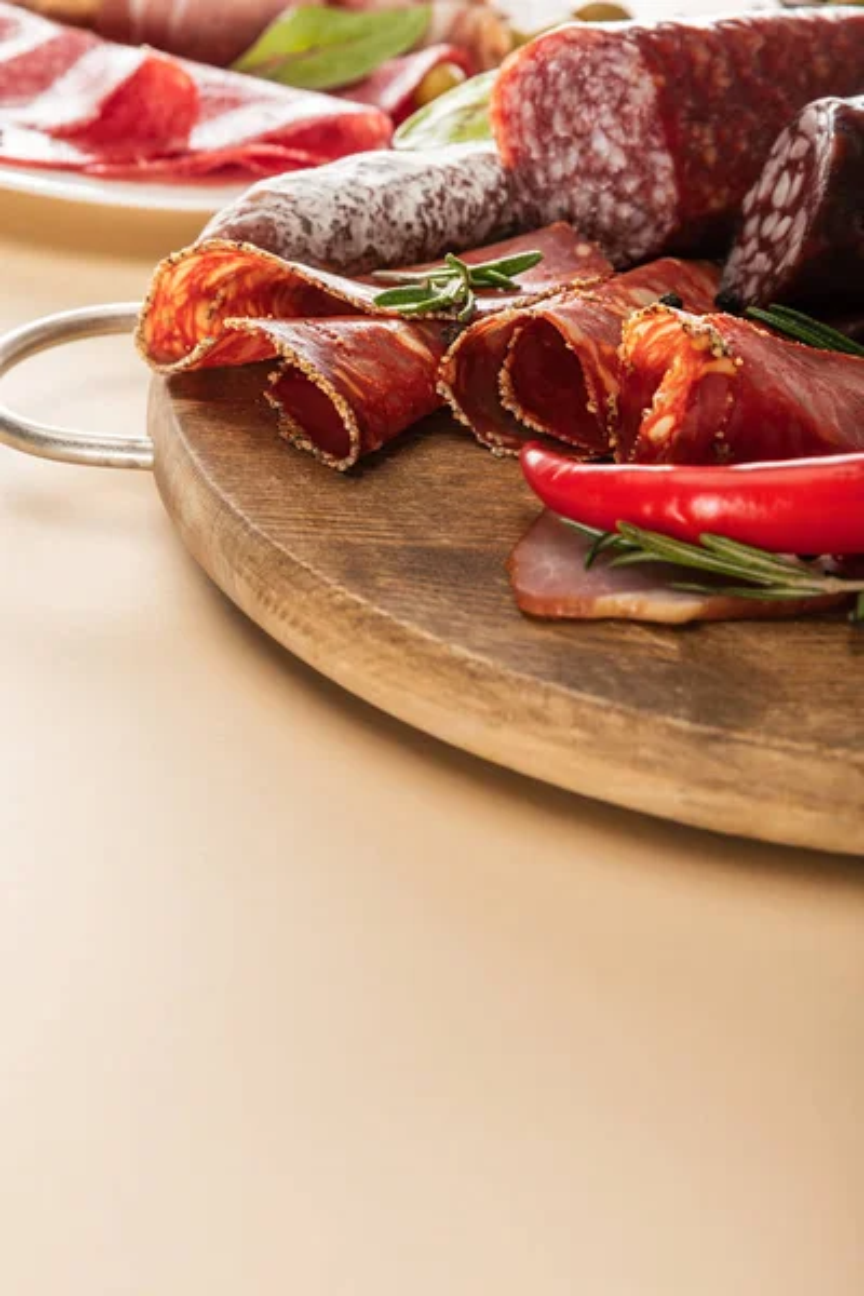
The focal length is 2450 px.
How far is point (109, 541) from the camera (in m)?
0.643
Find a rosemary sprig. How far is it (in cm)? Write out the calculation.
Pixel: (450, 286)
Edges: (374, 301), (541, 260)
Size in pixels = √((541 - 374)² + (301 - 260)²) = 172 px
True size ≈ 4.5 cm
Depth = focal length × true size / size in pixels = 2450 × 4.5 / 172 = 64.1 cm
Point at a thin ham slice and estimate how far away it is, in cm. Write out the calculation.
Pixel: (621, 586)
Edges: (508, 564), (841, 603)
Size in pixels = √((841 - 508)² + (603 - 564)²) = 335 px
True size ≈ 7.6 cm
Depth = focal length × true size / size in pixels = 2450 × 7.6 / 335 = 55.6 cm
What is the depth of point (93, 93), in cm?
93.1
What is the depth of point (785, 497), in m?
0.543
